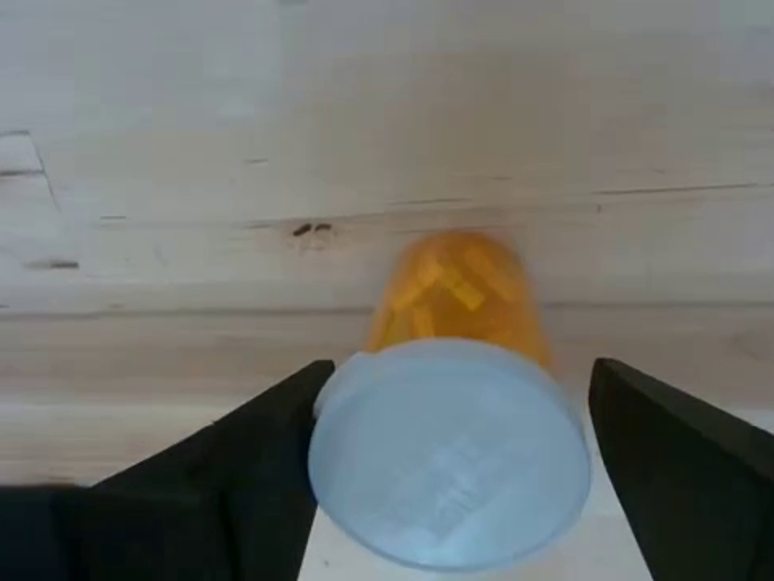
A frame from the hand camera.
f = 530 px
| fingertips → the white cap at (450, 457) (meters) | 0.029 |
